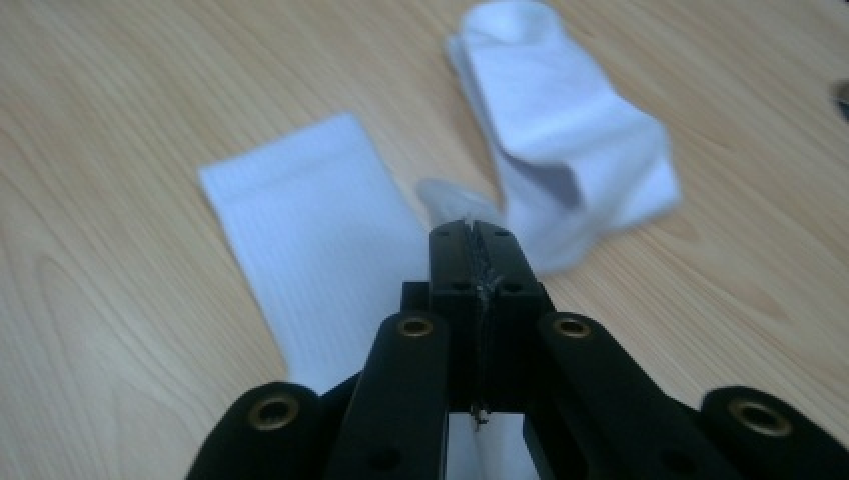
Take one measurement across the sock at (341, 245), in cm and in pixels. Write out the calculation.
Actual span ≈ 7.0 cm
Edges: (251, 286), (412, 214)
Apparent span = √((412 - 251)² + (286 - 214)²) = 176 px
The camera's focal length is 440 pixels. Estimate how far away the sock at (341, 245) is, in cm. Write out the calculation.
Depth = focal length · actual span / apparent span = 440 · 7.0 / 176 = 17.5 cm
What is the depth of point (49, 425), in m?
0.140
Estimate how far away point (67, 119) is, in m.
0.185
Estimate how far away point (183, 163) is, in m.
0.184
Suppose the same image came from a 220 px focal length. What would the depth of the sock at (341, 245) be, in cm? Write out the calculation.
Depth = focal length · actual span / apparent span = 220 · 7.0 / 176 = 8.8 cm
